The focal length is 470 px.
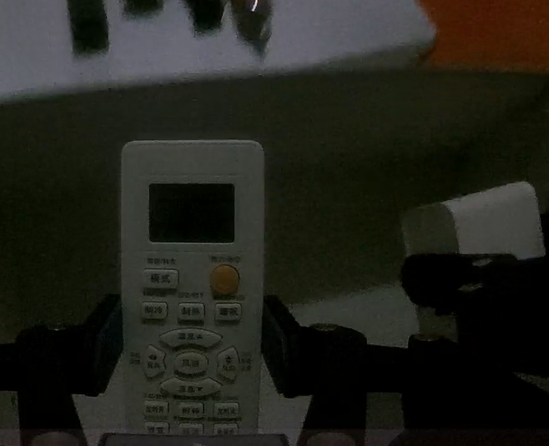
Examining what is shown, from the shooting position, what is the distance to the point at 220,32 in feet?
1.034

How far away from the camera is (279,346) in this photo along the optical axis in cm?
11.6

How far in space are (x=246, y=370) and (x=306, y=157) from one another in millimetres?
170

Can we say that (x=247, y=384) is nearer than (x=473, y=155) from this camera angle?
Yes

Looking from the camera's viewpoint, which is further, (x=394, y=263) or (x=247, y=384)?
(x=394, y=263)

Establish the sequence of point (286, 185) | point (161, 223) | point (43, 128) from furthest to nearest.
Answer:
1. point (286, 185)
2. point (43, 128)
3. point (161, 223)

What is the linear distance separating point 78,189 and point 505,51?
41.2cm

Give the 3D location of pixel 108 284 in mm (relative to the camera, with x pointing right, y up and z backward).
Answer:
(-98, -38, -265)

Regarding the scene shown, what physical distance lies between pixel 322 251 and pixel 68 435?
0.822 ft

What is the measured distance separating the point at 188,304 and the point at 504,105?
0.237m

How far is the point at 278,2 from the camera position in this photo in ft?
1.088

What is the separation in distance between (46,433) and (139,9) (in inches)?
12.56

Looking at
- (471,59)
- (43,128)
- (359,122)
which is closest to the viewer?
(43,128)

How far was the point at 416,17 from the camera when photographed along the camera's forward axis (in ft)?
1.154

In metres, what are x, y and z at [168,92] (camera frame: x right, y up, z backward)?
(-0.041, 0.052, -0.177)

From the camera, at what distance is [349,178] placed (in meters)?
0.318

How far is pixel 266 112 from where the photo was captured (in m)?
0.213

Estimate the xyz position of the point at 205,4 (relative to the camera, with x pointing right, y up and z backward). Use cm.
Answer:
(-4.5, 15.7, -30.9)

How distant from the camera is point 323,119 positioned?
0.233 meters

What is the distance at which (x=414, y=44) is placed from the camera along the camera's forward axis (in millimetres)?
344

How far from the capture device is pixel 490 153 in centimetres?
31.3

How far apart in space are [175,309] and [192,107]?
0.099m

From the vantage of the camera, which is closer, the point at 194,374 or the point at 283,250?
the point at 194,374
